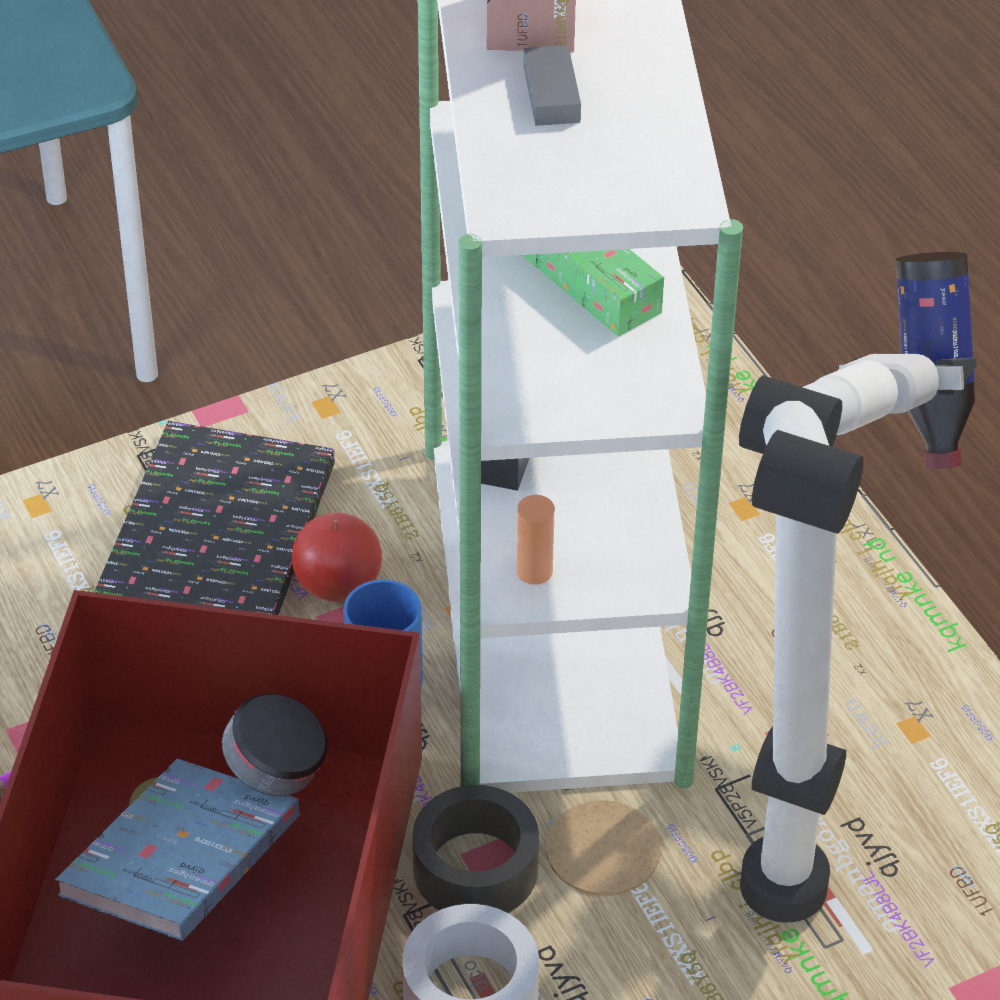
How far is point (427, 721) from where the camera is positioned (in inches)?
102.74

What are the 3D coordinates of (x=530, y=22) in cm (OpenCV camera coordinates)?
(2.3, -36.3, 221.5)

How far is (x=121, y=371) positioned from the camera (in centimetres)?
377.9

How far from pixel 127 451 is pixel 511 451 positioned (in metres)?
0.702

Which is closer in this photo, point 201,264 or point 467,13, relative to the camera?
point 467,13

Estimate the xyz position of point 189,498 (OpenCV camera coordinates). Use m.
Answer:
(-0.295, -0.001, 2.769)

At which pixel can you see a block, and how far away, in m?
[552, 85], 2.178 m

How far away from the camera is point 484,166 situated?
2.141 meters

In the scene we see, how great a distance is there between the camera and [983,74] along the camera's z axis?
166.02 inches

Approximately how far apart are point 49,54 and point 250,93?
27.83 inches

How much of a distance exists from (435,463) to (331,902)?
51.7cm

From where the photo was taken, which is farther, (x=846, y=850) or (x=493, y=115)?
(x=846, y=850)

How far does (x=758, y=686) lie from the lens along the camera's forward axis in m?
2.640

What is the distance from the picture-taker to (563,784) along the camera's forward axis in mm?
2554

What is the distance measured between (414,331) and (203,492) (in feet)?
3.593

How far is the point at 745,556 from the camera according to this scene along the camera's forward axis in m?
2.750

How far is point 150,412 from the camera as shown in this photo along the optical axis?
146.76 inches

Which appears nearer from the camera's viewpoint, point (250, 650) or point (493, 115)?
point (493, 115)
